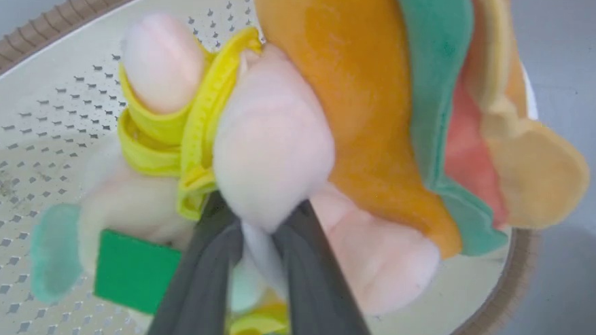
What depth would a depth sensor at the camera report for the point at (x=11, y=302)? Answer in a sentence.
The point at (x=11, y=302) sits 19.1 cm from the camera.
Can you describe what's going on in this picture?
A dark gripper reaches over a pale, perforated basket holding soft plush items. One is pale pink with bright yellow straps, and beside it is a big orange one with teal, coral and tan parts. A small green piece also shows near the gripper.
distance from camera to the basket at pixel (x=13, y=49)? Answer in a sentence.
From where the picture was taken, the basket at pixel (x=13, y=49) is about 14.1 cm away.
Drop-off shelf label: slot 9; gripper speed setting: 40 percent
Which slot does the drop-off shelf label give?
Slot 9
what is distance of the point at (x=88, y=90) to the camera
Answer in a sentence.
The camera's distance to the point at (x=88, y=90) comes out to 20.2 cm.
does the point at (x=594, y=172) exceed 15 cm in distance from the camera
Yes
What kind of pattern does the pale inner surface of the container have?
It is dotted with rows of small holes or perforations.
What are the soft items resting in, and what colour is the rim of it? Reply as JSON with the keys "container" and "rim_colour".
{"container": "basket", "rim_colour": "brown"}
